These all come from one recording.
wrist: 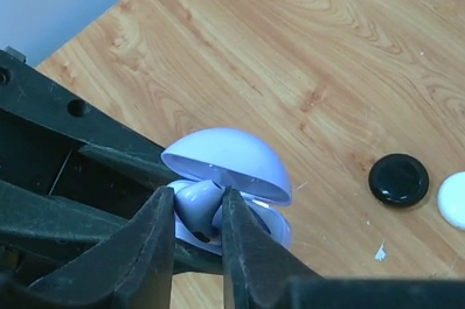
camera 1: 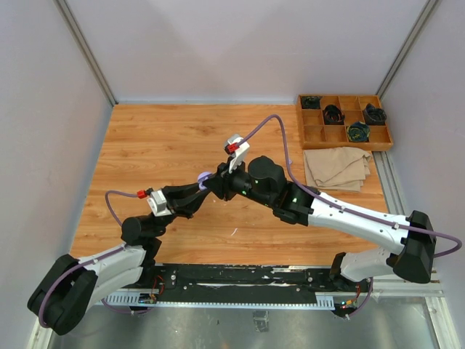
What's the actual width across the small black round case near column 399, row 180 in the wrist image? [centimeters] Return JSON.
{"answer_cm": 5}
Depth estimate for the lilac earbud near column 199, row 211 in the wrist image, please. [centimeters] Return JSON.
{"answer_cm": 15}
